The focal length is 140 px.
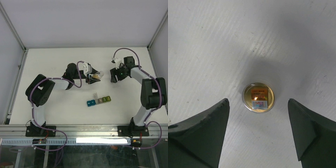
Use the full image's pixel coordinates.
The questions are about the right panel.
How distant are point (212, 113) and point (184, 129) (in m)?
0.034

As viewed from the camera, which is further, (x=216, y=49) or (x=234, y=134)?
(x=234, y=134)

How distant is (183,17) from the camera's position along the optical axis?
0.162m

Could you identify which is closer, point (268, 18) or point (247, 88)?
point (268, 18)

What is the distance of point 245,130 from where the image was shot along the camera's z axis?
18.7cm

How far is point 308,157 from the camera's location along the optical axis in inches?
3.38

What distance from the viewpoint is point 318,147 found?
7.1cm

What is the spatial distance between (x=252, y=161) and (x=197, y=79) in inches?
5.51

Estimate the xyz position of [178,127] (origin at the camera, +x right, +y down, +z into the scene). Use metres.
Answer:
(-0.038, 0.023, 0.072)

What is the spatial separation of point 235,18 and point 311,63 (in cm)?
9.6

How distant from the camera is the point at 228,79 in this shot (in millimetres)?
171

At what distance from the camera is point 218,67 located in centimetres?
16.9

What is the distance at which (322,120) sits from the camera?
0.274ft

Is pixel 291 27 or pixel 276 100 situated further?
pixel 276 100

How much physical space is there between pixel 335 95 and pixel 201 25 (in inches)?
6.81

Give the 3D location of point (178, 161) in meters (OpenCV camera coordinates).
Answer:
(-0.033, 0.035, 0.063)

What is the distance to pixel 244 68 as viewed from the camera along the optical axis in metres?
0.163

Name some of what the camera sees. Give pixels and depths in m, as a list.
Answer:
- cap (258, 97): 0.163 m
